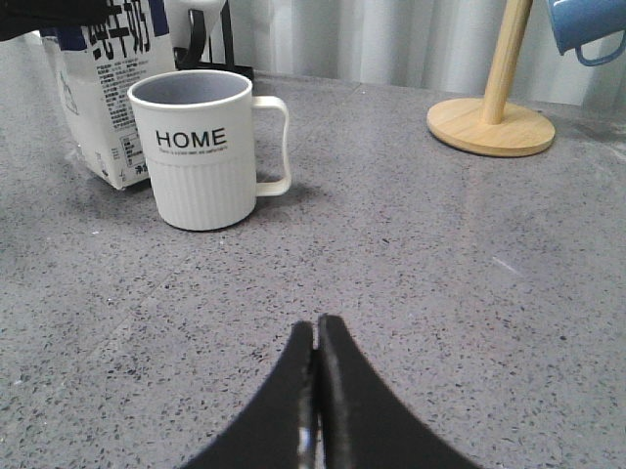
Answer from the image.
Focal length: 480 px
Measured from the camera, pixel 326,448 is 82 millimeters away.
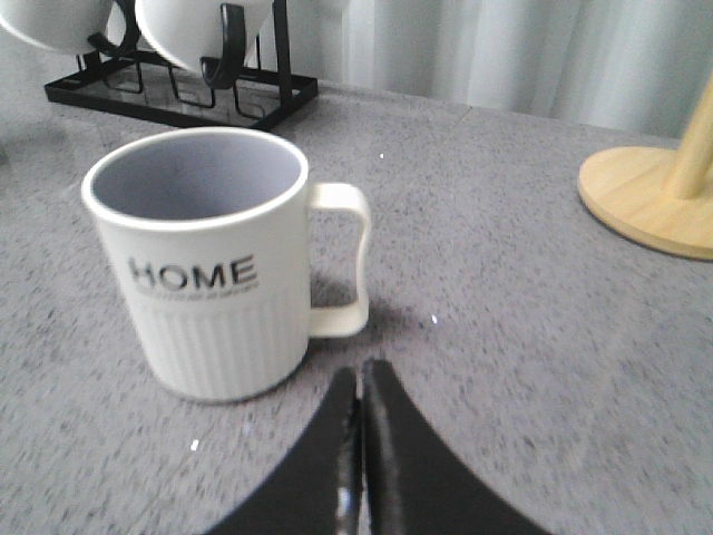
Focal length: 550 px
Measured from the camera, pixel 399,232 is 353 millimeters away.
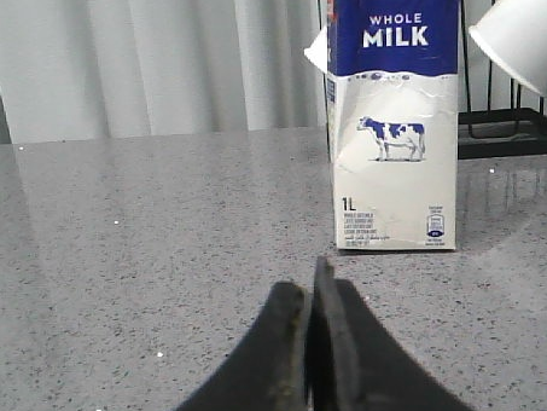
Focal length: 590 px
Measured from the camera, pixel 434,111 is 328 millimeters away.
